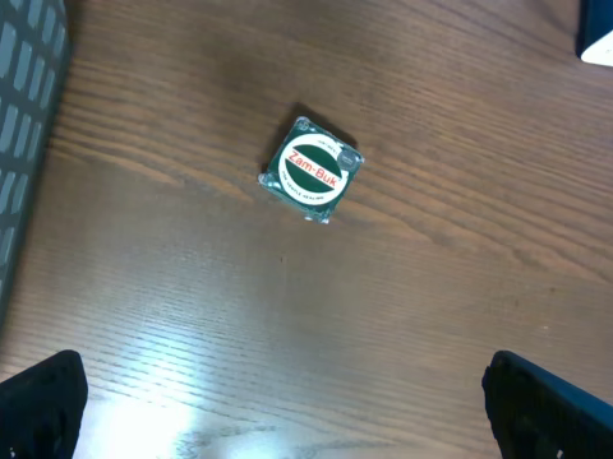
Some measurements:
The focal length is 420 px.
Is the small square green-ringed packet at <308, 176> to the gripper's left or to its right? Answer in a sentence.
Compared with the jaws, the small square green-ringed packet at <308, 176> is off to the right.

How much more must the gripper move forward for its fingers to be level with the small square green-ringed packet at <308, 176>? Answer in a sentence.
For the fingertips to be even with the small square green-ringed packet at <308, 176>, the arm must advance 23.9 centimeters.

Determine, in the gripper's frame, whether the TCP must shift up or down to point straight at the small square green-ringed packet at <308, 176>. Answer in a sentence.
In the gripper's frame, pointing straight at the small square green-ringed packet at <308, 176> requires the gripper to move down.

